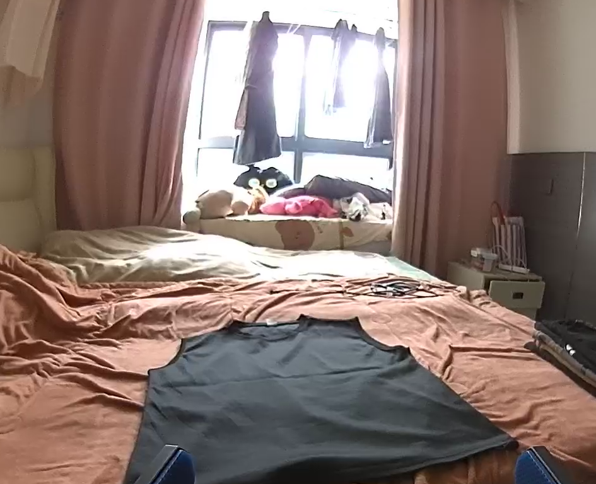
Find the distance between the spot at column 461, row 414 and the camera. approx. 0.50 meters
Could you estimate how far the orange blanket at column 21, row 401 is from the camera? approx. 0.53 meters
how far is the spot at column 514, row 19 from the spot at column 241, row 133 in real life approx. 1.90 meters
